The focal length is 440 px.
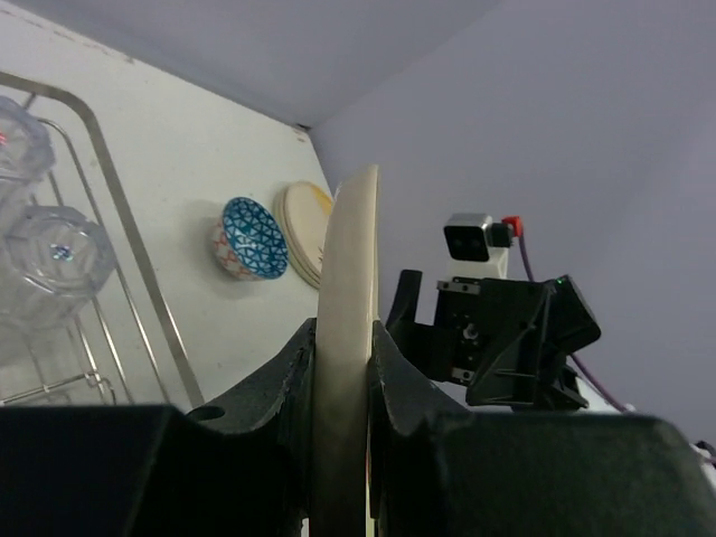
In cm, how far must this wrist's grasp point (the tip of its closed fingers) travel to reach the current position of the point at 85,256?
23.5

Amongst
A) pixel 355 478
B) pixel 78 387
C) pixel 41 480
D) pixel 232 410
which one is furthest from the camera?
pixel 78 387

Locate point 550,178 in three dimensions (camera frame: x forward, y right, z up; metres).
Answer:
(0.815, 0.349, 0.176)

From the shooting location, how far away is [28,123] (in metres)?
0.297

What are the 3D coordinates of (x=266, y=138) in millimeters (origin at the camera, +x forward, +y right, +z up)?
(810, -183, 249)

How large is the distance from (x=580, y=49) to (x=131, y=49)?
2.436ft

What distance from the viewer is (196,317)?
0.504 metres

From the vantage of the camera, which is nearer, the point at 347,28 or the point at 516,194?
the point at 347,28

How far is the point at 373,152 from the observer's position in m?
0.969

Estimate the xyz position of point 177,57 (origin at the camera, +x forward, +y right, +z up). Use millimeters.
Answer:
(648, -282, 322)

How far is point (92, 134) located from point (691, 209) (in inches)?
33.41

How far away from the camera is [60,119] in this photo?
453 millimetres

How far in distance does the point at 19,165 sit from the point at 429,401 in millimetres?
327

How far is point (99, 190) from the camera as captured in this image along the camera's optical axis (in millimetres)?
459

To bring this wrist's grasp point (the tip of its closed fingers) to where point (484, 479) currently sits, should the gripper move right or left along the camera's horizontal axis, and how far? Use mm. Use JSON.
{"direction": "right", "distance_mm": 17}

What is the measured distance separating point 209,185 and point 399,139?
47.0 centimetres

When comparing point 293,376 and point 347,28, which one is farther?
point 347,28

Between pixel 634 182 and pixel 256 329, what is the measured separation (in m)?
0.678

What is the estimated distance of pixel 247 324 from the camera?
0.573 metres

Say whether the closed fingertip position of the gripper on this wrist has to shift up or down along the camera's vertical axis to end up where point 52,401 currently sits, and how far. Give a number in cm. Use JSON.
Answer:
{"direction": "down", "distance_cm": 7.9}

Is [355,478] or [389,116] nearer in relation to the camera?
[355,478]

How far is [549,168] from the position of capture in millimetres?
816

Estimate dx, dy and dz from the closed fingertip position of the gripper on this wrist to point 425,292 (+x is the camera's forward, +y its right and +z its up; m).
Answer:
(0.777, 0.136, -0.019)

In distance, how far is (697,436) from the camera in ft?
2.372

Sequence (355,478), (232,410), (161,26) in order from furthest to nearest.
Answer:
(161,26)
(355,478)
(232,410)

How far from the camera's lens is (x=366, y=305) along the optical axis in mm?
119

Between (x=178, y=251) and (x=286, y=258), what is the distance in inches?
5.71
